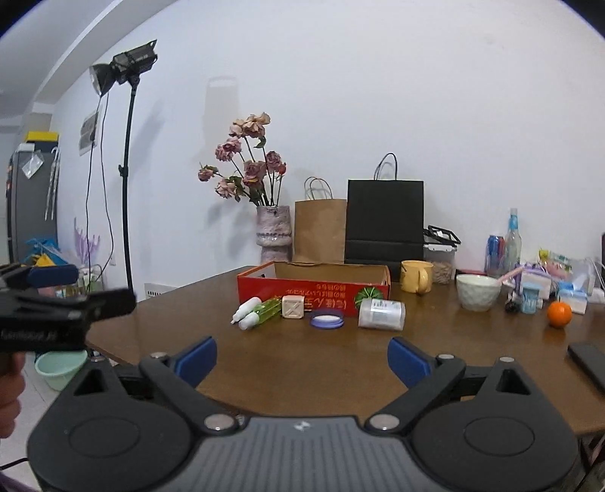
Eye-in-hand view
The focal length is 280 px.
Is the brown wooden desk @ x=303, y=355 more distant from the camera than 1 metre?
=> nope
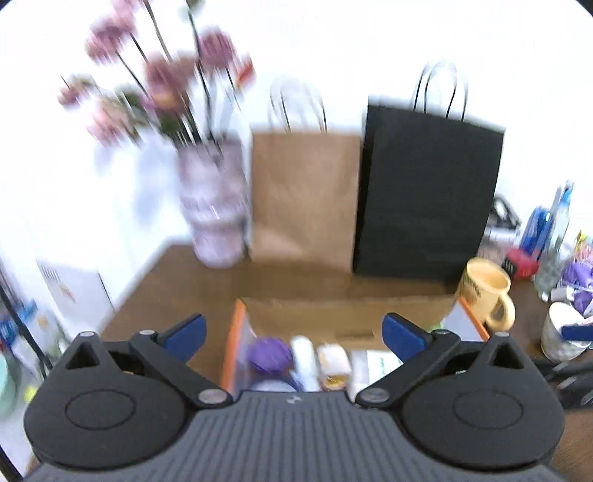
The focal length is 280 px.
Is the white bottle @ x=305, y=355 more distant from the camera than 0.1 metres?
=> yep
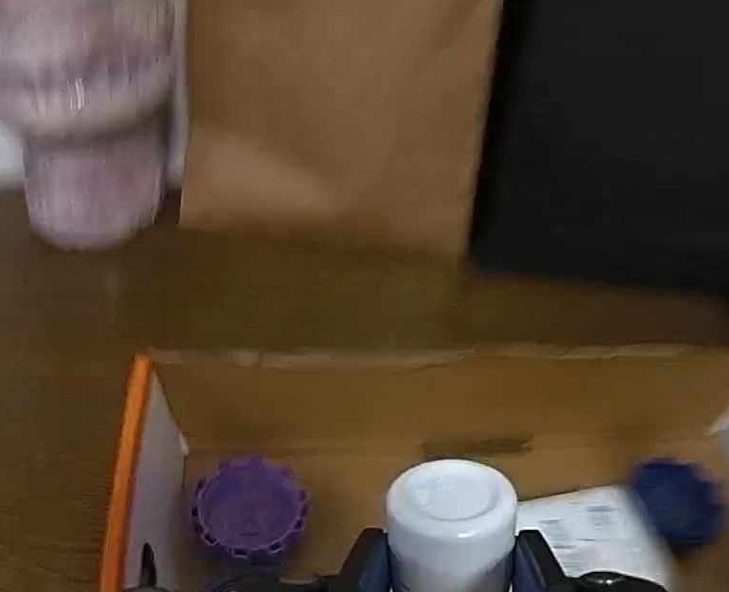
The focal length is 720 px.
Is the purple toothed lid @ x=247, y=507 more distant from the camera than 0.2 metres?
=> yep
